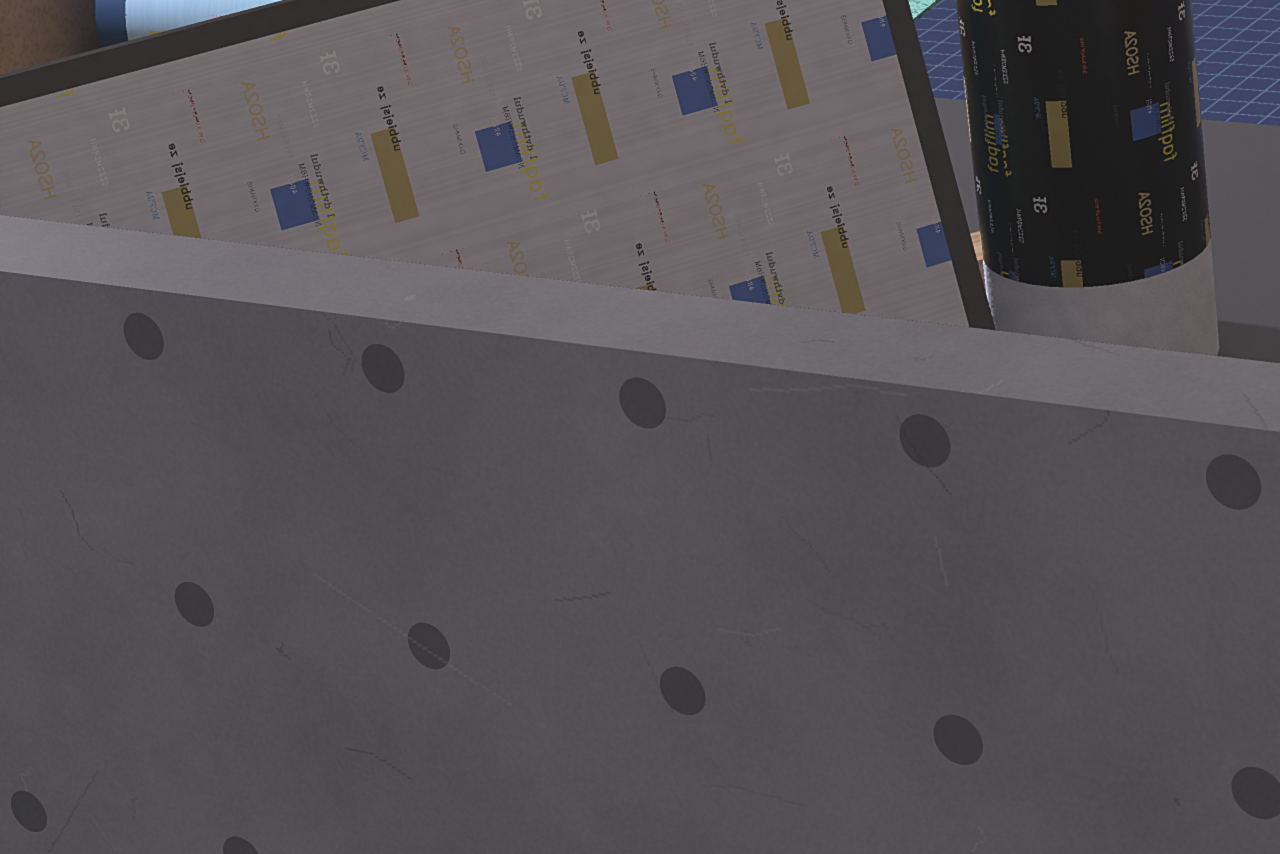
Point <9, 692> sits 0.68 m from the camera.
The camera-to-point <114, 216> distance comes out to 1.20 m.
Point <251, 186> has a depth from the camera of 1.21 m.
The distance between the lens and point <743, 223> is 1.27 m.
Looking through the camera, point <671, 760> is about 0.60 m away.
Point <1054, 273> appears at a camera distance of 1.35 m.
